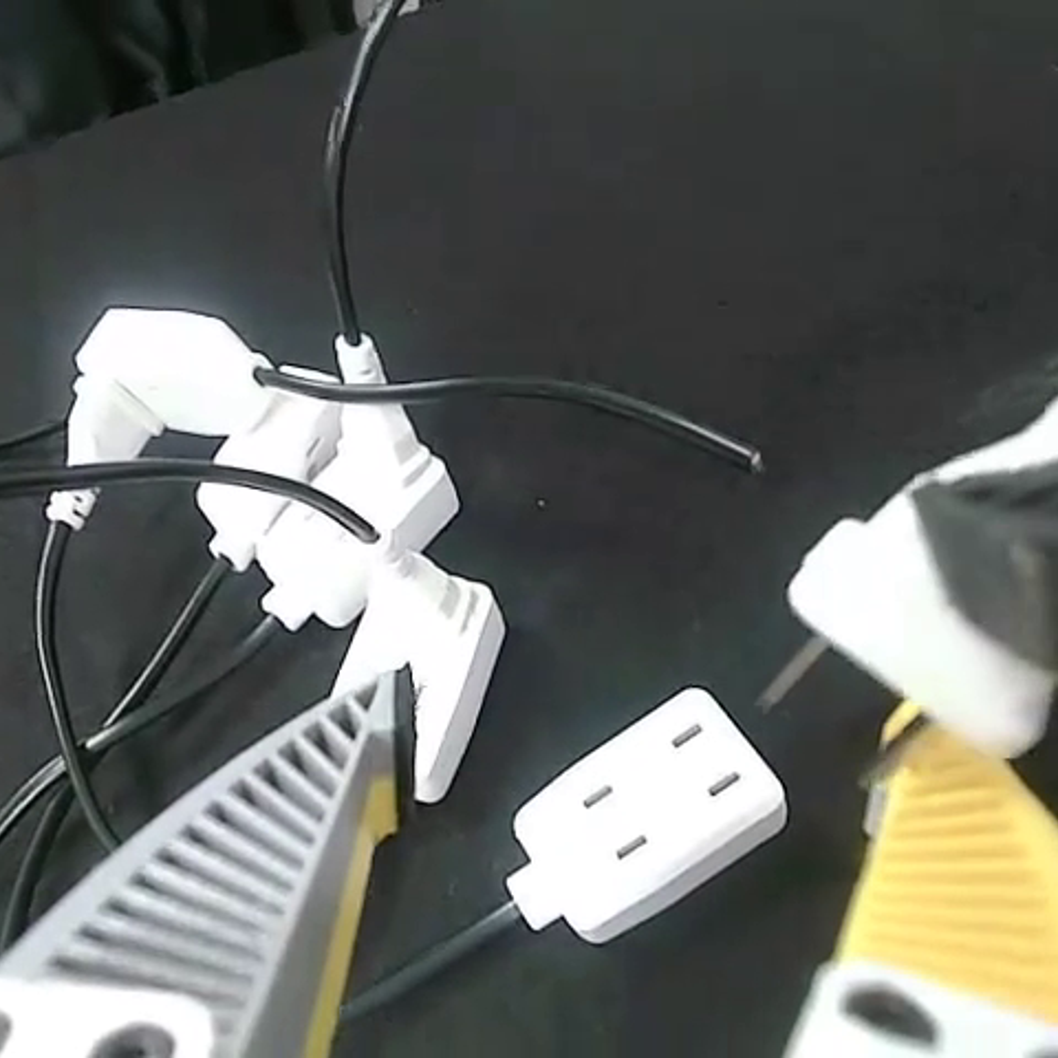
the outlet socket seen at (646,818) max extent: 58 mm
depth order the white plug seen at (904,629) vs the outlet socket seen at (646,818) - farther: the outlet socket
